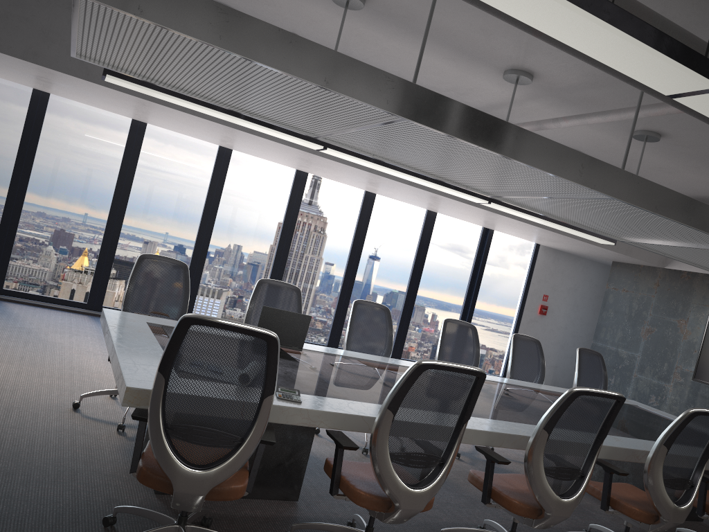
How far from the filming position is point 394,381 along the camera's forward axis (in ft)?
14.1

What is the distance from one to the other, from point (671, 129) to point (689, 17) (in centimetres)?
220

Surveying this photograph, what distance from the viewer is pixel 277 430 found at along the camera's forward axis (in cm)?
359

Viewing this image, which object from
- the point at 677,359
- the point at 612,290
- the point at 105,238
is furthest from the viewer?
the point at 612,290

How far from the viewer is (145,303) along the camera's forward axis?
4674mm

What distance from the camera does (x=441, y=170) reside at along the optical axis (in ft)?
15.2

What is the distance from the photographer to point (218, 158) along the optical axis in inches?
329

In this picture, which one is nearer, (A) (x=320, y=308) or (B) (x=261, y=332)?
(B) (x=261, y=332)

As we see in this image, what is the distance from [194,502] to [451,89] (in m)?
4.72

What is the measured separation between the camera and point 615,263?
408 inches

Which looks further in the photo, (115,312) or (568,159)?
(115,312)

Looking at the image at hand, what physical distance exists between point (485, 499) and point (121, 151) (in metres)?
6.42

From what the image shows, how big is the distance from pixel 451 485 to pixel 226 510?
202 centimetres

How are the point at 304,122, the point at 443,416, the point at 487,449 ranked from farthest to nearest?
the point at 304,122
the point at 487,449
the point at 443,416

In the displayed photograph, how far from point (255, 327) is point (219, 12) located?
1479mm

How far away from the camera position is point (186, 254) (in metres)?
8.35

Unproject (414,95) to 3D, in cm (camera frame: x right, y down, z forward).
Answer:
(32, -90, 326)

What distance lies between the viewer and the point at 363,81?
3.13m

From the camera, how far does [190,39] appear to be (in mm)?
2861

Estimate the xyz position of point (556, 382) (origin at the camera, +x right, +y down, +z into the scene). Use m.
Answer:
(3.73, 2.14, 11.35)

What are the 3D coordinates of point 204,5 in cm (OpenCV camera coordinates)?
(-68, -117, 277)

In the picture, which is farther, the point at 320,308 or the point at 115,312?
the point at 320,308

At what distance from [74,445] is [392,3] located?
11.9 ft
